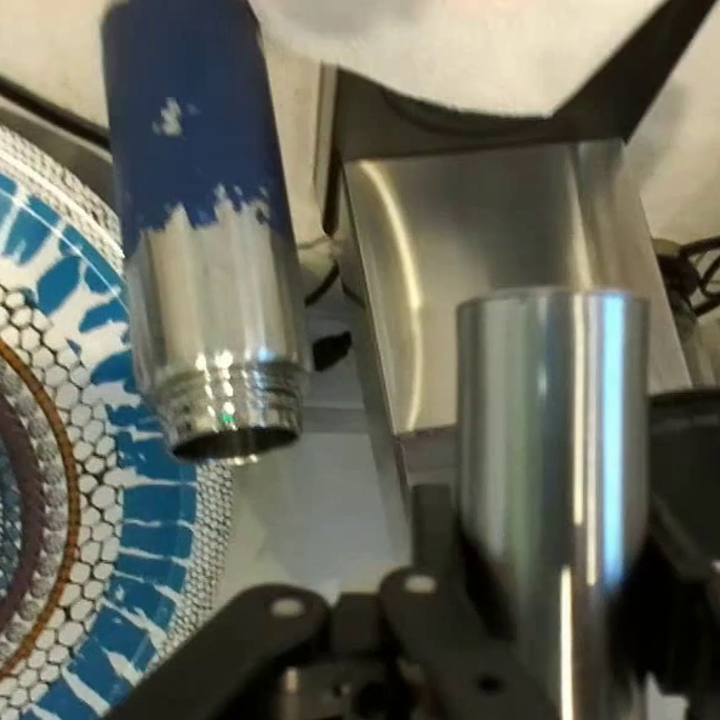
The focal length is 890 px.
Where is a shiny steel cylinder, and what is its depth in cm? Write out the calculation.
Pixel: (552, 343)
Edge pixels: (461, 513), (646, 513)
Apparent span = 646 - 461 = 185 px
True span: about 2.9 cm
Distance from the camera = focal length * true span / apparent span = 890 * 2.9 / 185 = 14.0 cm
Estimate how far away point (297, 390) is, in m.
0.358
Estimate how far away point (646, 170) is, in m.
0.614
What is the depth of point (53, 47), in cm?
41.0
